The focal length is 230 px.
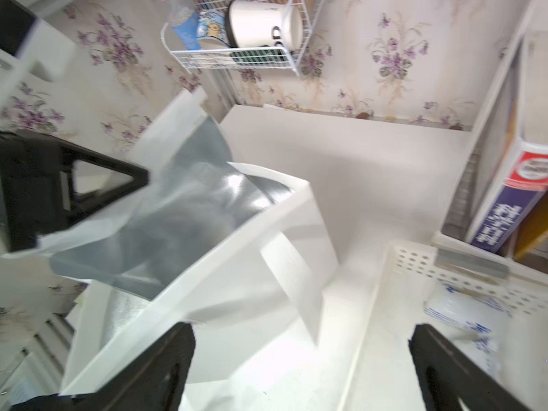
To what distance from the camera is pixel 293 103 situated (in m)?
0.719

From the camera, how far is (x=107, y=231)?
250 mm

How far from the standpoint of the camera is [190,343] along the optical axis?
99mm

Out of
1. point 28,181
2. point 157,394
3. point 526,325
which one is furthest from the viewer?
point 526,325

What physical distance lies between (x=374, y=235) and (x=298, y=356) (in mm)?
235

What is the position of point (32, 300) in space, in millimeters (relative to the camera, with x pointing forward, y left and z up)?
(555, 515, -191)

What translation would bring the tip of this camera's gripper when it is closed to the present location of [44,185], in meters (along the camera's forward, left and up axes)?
(0.065, 0.153, 0.062)

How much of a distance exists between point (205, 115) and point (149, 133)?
57 mm

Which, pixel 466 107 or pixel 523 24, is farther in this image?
pixel 466 107

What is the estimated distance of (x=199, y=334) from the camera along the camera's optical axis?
0.232 m

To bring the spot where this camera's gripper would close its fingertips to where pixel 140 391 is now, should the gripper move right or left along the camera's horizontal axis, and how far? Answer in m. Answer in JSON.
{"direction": "left", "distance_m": 0.049}

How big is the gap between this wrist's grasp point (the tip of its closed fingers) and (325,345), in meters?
0.315

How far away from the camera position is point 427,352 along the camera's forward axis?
8.0 centimetres

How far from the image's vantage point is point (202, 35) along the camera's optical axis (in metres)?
0.465

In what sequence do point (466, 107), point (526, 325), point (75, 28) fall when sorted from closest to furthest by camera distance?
1. point (526, 325)
2. point (466, 107)
3. point (75, 28)

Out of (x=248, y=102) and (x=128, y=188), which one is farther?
(x=248, y=102)

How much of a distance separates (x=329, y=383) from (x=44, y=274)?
0.629m

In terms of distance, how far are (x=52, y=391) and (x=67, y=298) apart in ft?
0.604

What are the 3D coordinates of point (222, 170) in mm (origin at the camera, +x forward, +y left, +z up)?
(275, 58, 39)

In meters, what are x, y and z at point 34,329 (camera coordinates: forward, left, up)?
(0.570, 0.523, -0.255)

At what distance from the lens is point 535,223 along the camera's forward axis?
0.225 m

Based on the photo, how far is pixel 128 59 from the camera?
23.22 inches

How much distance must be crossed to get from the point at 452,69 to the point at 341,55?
0.791 feet

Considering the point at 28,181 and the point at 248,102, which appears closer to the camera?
the point at 28,181

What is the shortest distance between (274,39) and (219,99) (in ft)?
1.503

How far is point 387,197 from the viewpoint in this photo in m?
0.447

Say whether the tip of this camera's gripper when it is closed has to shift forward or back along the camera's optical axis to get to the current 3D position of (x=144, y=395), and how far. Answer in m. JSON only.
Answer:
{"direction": "back", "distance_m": 0.022}
